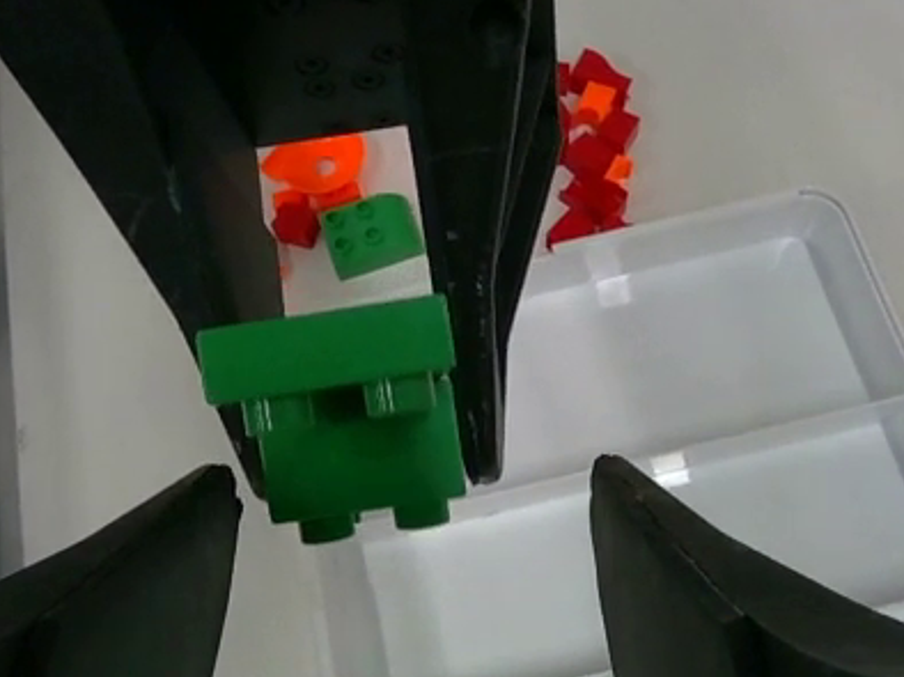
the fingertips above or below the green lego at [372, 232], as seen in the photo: Below.
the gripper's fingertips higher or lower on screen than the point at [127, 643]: Higher.
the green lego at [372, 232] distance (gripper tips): 32 centimetres.
